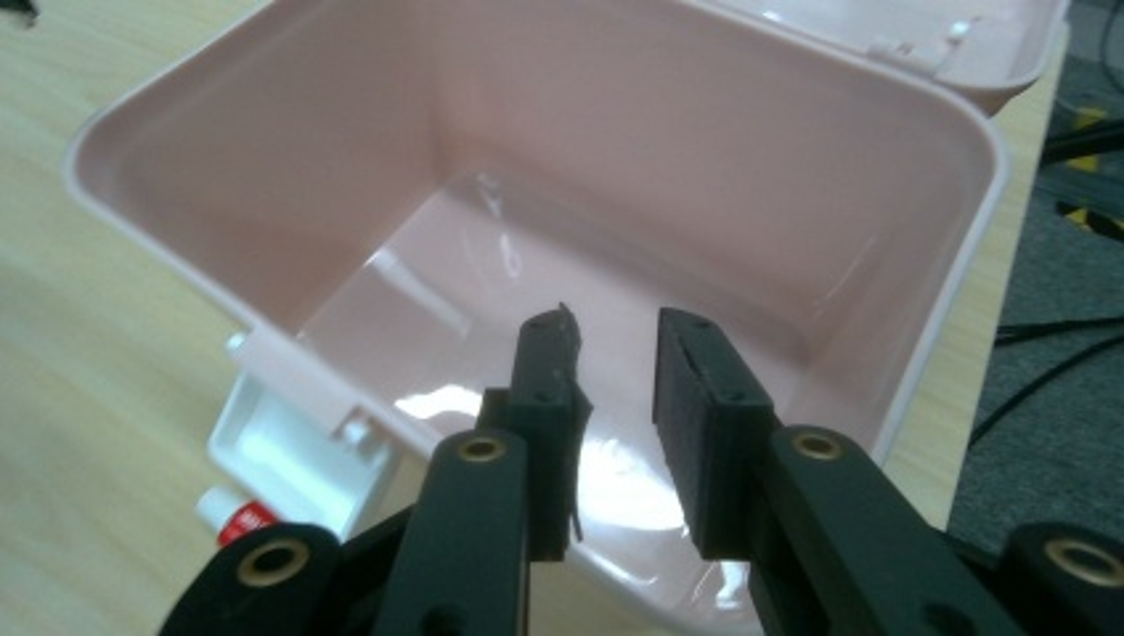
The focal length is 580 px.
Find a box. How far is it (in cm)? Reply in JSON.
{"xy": [412, 168], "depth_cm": 28.3}
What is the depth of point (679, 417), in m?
0.089
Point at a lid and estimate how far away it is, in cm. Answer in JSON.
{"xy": [974, 46], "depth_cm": 20.2}
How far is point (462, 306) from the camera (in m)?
0.278
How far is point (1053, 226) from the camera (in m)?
0.992
